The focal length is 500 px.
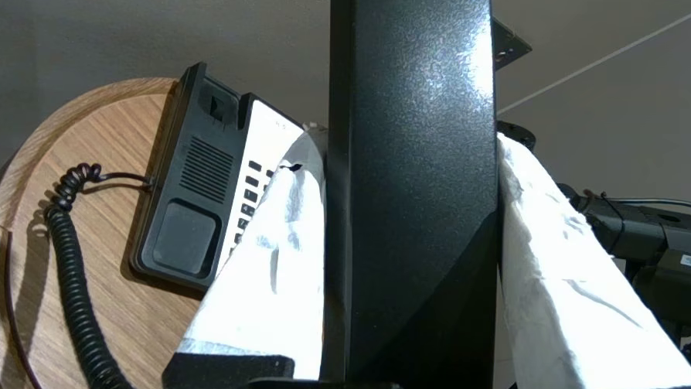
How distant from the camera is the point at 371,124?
0.100 metres

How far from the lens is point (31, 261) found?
36.9cm

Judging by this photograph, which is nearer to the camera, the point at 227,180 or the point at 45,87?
the point at 227,180

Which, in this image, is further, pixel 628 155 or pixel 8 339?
pixel 628 155

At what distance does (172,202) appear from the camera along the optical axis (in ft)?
1.447

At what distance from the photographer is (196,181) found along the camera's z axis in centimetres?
45.7

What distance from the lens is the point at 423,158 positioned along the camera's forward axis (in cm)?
10.0

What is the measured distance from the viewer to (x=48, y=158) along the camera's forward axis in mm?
403

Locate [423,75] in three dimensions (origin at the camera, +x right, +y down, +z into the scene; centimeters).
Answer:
(1.6, -2.4, 10.2)

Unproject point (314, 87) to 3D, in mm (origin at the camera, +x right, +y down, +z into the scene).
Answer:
(-45, -164, 762)

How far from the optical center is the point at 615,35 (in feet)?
2.880

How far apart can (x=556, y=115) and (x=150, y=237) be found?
87.5cm

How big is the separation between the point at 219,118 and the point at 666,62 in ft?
2.753

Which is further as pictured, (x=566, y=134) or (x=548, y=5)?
(x=566, y=134)

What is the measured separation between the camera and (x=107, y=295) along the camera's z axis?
0.402 meters

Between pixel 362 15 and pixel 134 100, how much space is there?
0.434 m

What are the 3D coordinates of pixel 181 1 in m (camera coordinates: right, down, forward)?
(-0.171, -0.203, 0.522)

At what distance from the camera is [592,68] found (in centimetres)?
97.9

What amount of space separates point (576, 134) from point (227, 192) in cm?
78.5

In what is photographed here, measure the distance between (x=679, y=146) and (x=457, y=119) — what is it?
3.182 feet

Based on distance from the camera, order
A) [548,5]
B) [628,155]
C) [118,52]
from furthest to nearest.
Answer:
[628,155] → [548,5] → [118,52]

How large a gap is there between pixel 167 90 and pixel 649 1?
76.8 centimetres

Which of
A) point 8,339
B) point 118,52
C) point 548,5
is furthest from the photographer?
point 548,5
